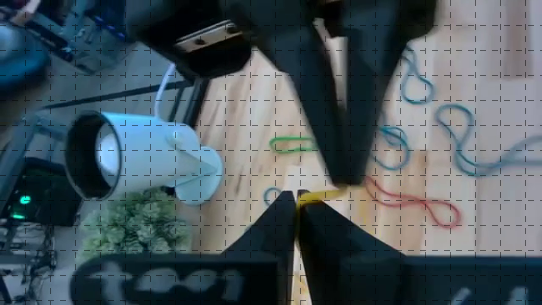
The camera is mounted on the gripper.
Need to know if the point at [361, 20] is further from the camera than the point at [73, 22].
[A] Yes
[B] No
B
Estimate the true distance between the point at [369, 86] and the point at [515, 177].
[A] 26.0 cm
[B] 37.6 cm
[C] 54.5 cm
A
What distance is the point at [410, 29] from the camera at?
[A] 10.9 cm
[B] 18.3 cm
A
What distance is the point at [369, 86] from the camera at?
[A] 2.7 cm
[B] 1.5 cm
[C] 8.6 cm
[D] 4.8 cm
C
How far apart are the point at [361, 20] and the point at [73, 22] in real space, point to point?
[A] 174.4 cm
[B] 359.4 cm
B
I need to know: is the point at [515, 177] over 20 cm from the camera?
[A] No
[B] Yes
B
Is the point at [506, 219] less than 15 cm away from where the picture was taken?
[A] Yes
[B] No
B
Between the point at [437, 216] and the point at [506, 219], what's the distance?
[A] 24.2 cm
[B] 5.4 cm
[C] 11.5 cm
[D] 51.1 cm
B
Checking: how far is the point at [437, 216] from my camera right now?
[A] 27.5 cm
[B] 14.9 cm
A
